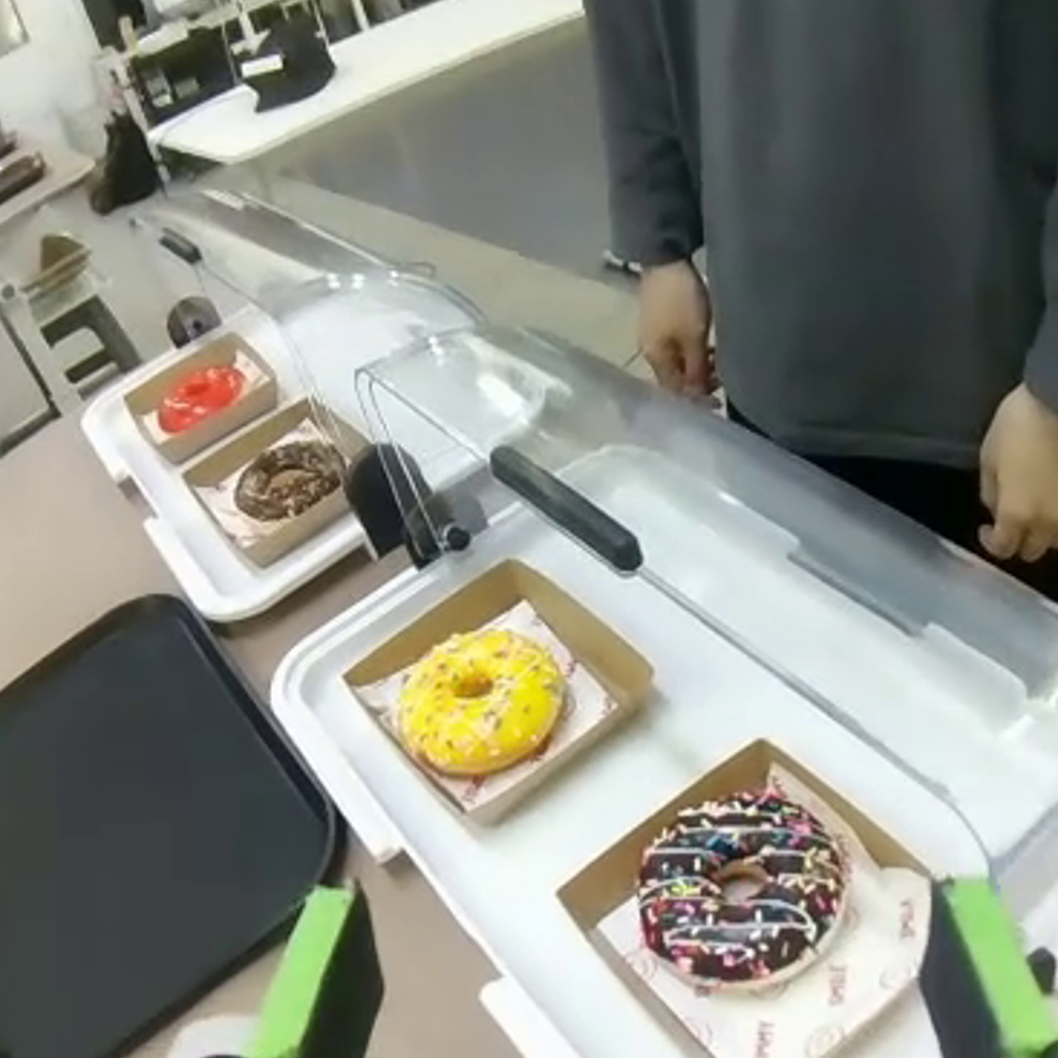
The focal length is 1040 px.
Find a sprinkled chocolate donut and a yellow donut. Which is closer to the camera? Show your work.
Sprinkled chocolate donut: pixel (713, 935), depth ≈ 42.3 cm
Yellow donut: pixel (482, 699), depth ≈ 54.4 cm
Comparison: 42.3 < 54.4
Closer to the camera: sprinkled chocolate donut
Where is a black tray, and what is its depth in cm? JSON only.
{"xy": [125, 828], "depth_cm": 59.1}
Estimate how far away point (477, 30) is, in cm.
146.5
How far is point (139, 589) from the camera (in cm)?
75.4
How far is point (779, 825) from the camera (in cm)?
45.2
